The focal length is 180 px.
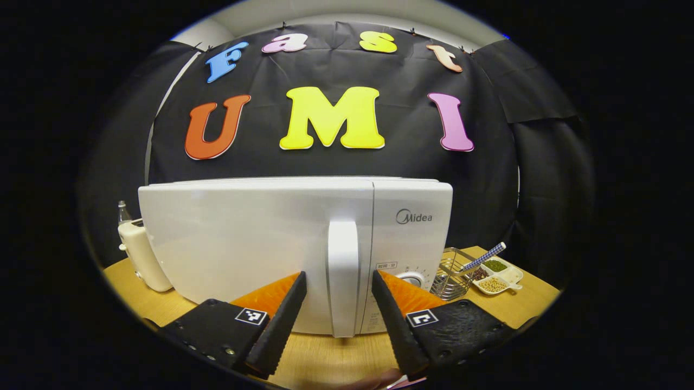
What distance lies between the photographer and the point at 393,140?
529 millimetres

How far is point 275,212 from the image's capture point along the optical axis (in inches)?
4.98

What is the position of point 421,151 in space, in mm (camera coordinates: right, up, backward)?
(257, 178, -529)

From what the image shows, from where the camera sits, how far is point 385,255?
137 millimetres

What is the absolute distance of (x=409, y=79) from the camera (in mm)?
516

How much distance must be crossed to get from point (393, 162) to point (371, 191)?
442 millimetres

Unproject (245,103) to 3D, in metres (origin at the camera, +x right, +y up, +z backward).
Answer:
(-0.375, 0.402, -0.480)

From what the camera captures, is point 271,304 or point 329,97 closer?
point 271,304

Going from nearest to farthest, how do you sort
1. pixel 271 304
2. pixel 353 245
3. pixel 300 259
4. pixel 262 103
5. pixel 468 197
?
pixel 271 304
pixel 353 245
pixel 300 259
pixel 262 103
pixel 468 197

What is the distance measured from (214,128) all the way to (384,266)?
2.383 feet

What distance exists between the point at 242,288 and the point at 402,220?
17.4 cm

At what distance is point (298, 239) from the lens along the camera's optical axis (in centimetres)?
12.9

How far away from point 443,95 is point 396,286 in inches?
30.58

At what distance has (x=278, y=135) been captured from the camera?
506mm

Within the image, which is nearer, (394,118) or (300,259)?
(300,259)

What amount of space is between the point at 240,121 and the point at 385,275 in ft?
2.196

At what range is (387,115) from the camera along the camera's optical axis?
0.526 meters

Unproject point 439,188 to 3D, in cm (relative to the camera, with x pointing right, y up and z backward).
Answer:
(7.9, 0.9, -13.0)

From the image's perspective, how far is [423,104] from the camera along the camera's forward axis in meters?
0.521

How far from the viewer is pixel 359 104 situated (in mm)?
520

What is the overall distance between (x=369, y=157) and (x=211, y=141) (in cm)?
58.9

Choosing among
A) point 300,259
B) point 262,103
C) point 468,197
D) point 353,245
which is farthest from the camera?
point 468,197
